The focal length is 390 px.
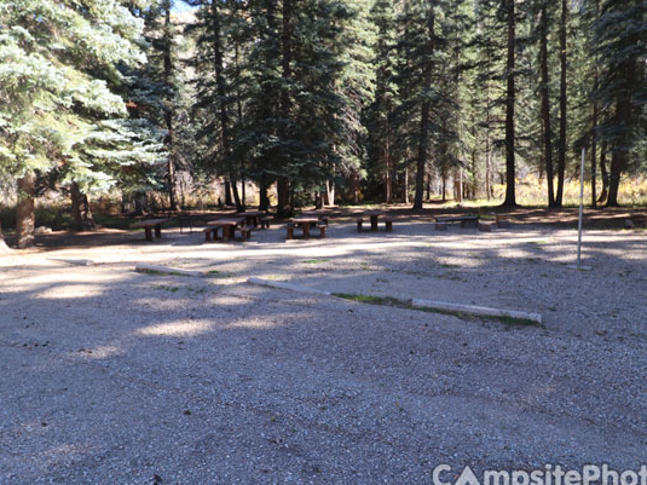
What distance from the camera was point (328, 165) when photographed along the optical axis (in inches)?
698

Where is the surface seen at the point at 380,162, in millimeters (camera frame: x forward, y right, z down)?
(27711, 4172, -5827)

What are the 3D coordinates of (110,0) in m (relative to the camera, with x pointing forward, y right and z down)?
(10.65, -5.75, -6.58)

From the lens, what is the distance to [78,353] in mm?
4489

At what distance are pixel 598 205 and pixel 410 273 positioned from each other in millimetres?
19478

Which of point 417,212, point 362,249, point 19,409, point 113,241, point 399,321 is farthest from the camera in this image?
point 417,212

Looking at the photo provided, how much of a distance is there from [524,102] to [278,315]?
2535cm

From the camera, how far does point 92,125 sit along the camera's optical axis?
37.7 feet

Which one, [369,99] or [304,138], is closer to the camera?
[304,138]

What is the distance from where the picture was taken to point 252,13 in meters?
17.4

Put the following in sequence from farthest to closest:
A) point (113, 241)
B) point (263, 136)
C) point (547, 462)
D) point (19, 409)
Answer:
point (263, 136) > point (113, 241) > point (19, 409) > point (547, 462)

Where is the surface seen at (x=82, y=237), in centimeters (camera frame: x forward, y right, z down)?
(1488, -892, -21)

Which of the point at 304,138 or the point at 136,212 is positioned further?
the point at 136,212

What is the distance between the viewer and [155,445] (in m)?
2.85

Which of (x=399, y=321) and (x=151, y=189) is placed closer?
(x=399, y=321)

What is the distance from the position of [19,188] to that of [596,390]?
47.7ft

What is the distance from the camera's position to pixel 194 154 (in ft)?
89.6

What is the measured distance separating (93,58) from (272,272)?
8.81m

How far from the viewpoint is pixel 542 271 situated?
7.50 m

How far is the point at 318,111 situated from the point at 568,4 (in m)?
13.9

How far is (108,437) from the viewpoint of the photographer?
298 centimetres

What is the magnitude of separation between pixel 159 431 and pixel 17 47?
9958 mm

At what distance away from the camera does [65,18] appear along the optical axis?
9.86 m
